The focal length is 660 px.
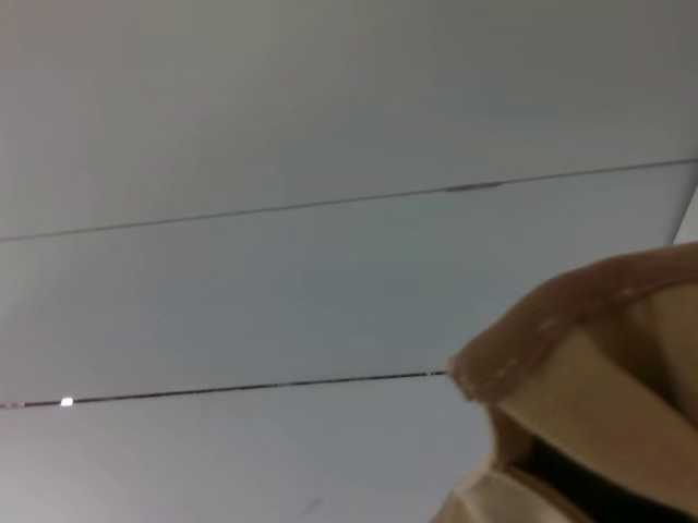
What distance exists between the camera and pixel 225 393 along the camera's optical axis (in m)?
0.945

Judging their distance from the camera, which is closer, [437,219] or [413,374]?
[437,219]

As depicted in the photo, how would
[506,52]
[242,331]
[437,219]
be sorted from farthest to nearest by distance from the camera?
[242,331] > [437,219] > [506,52]

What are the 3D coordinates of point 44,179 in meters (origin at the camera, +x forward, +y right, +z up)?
(0.581, -0.272, 0.073)

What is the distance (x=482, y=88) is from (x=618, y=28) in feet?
0.325

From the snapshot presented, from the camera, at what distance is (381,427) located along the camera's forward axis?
89.6 cm

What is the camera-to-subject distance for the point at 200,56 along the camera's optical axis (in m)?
0.472

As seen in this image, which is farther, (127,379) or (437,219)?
(127,379)

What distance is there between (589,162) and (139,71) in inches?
14.57

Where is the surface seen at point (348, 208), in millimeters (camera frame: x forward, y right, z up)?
(620, -7, 51)

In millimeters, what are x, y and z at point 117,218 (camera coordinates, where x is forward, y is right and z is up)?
(629, -226, 42)

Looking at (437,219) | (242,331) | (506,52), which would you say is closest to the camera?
(506,52)

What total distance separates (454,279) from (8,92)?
456mm

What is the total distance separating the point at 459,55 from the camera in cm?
47.2

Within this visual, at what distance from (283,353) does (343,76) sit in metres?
0.466

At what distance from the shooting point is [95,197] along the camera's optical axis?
1.982 ft

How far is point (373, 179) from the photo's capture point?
0.584 metres

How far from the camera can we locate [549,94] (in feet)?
1.653

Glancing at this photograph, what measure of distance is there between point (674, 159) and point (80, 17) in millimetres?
474

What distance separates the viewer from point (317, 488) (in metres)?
0.871

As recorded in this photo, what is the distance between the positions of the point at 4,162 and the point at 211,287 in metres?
0.245

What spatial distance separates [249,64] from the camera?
0.478 m

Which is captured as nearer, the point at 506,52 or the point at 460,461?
the point at 506,52
